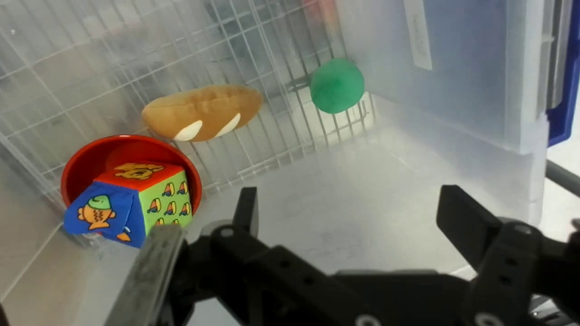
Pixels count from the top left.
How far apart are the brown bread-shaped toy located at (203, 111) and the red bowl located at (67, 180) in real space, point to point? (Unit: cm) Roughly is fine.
~18 centimetres
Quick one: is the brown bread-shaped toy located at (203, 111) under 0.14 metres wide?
yes
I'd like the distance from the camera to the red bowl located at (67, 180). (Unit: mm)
~393 millimetres
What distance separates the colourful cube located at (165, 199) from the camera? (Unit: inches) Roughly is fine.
~16 inches
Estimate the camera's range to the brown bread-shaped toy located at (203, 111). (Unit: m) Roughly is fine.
~0.39 metres
